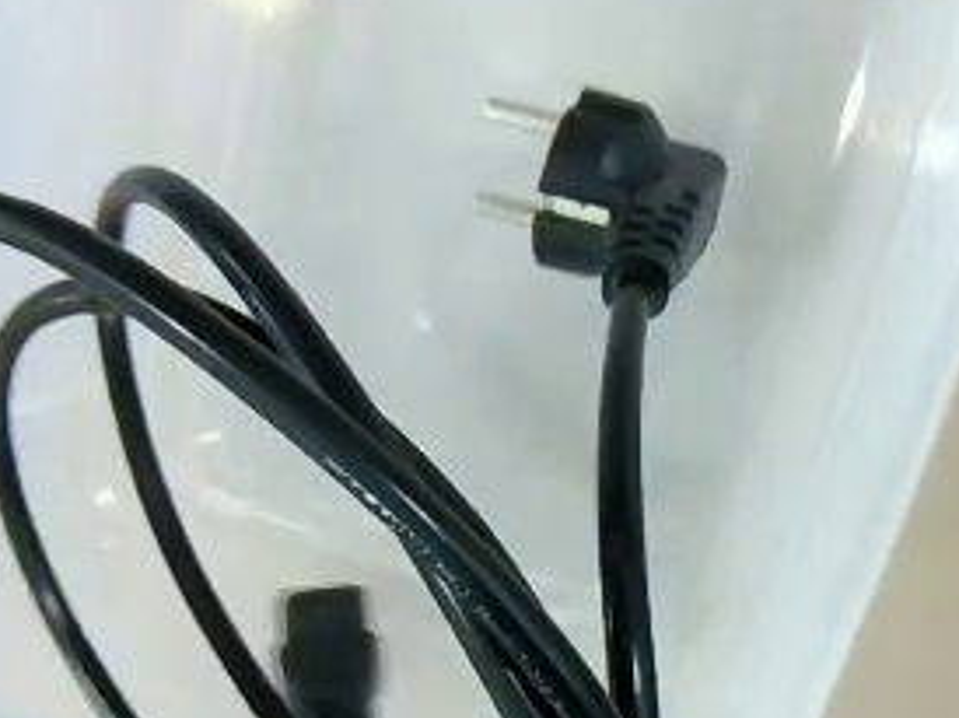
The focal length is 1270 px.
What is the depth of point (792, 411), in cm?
28.8
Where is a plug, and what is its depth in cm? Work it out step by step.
Position in the image: (621, 211)
Edge pixels: (548, 268), (634, 104)
Size in the image = sqrt((634 - 548)^2 + (268 - 104)^2) = 185 px
Actual size ≈ 3.3 cm
Depth = focal length * actual size / size in the image = 1270 * 3.3 / 185 = 22.7 cm
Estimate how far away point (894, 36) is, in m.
0.25
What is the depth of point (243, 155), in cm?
28.5
